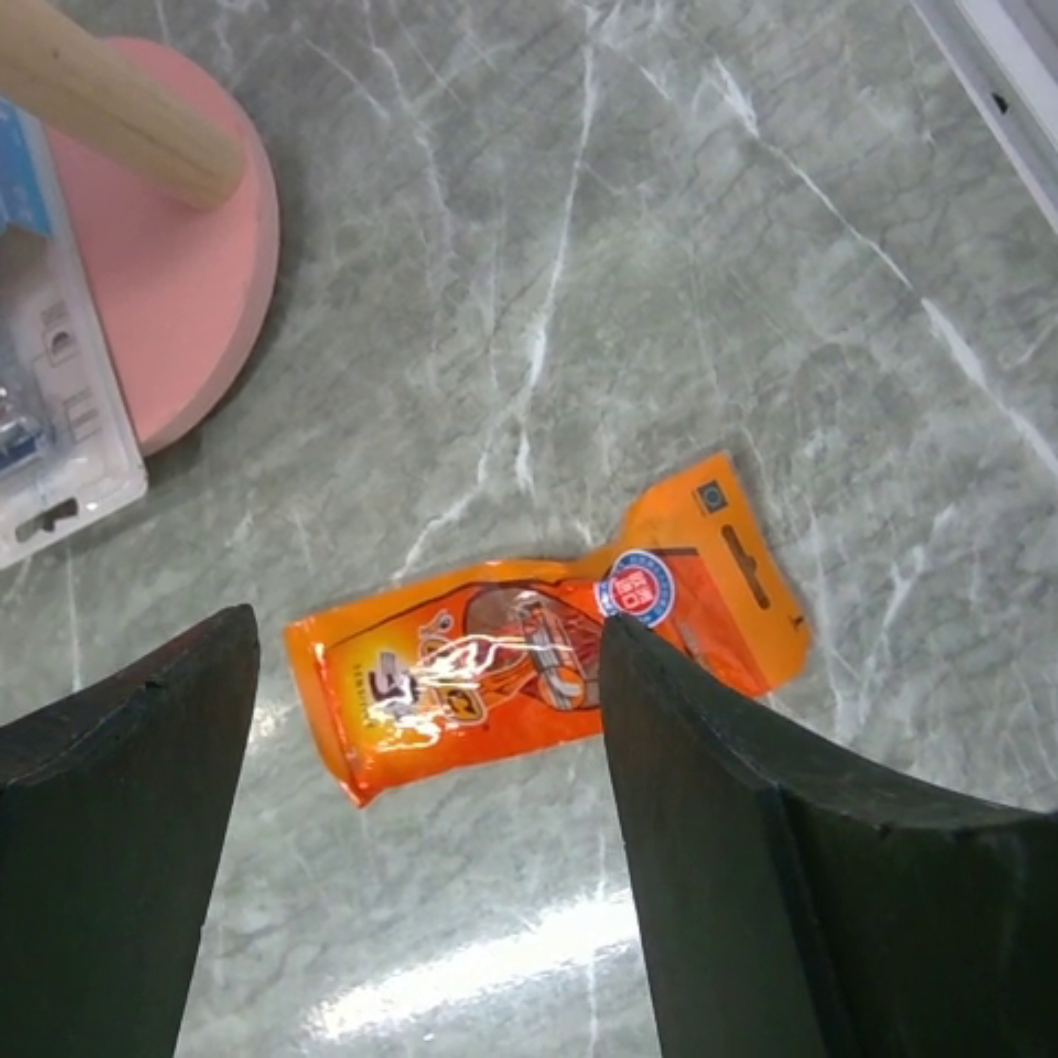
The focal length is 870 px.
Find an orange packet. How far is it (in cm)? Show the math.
Location: (547, 649)
Edge pixels: (316, 742), (773, 561)
Size in the image = sqrt((773 - 316)^2 + (742 - 561)^2) = 492 px
Actual size: about 17.4 cm
Depth = focal length * actual size / size in the image = 870 * 17.4 / 492 = 30.8 cm
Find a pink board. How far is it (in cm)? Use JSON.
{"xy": [206, 245], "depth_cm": 33.5}
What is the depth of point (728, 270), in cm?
29.3
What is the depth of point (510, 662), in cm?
29.3
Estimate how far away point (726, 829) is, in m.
0.079
